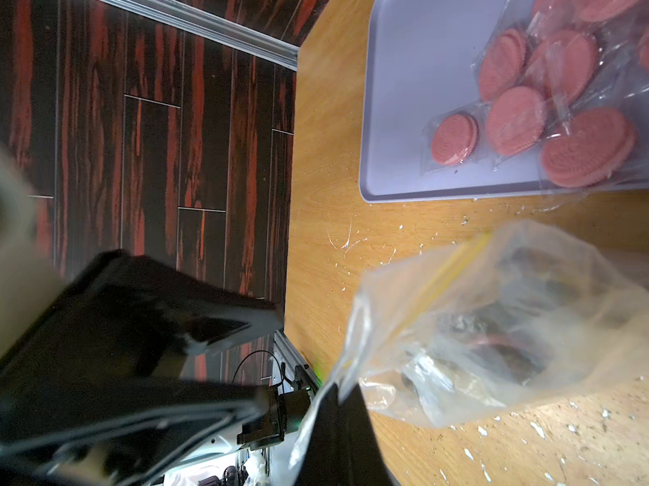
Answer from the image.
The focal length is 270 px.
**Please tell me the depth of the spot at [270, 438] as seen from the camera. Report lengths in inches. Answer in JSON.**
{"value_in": 17.9}

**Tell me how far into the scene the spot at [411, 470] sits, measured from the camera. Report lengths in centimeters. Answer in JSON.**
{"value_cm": 30.5}

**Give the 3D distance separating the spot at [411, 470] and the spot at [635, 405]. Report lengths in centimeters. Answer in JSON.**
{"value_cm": 23.2}

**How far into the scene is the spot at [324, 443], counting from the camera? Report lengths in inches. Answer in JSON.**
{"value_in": 2.6}

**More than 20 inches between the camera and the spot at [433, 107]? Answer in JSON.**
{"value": false}

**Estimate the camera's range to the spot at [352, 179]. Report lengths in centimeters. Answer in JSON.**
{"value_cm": 44.3}

